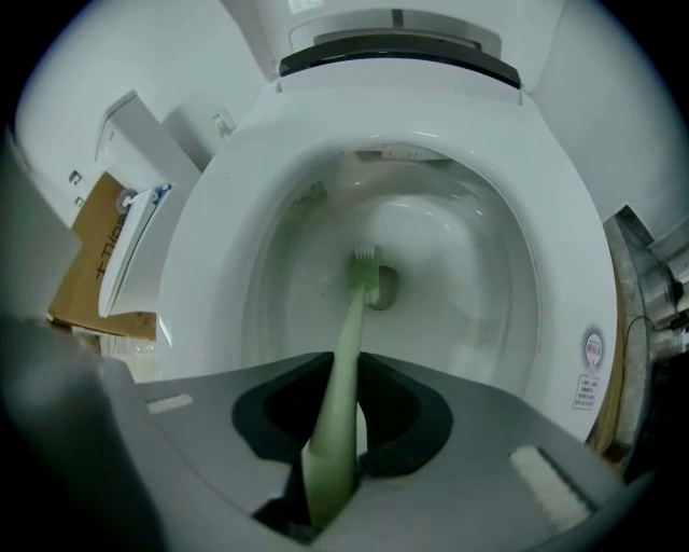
Where along the depth axis is the brush handle located at x=342, y=377, counting from the camera? -> That's 94 mm.
Estimate the camera's range to the spot at pixel x=204, y=274. -> The depth is 85 mm.
Depth estimate for the spot at pixel x=409, y=165, please. -> The spot at pixel x=409, y=165 sits about 204 mm away.
The spot at pixel x=397, y=243: more than 100 mm from the lens or not? Answer yes or no. -> Yes.
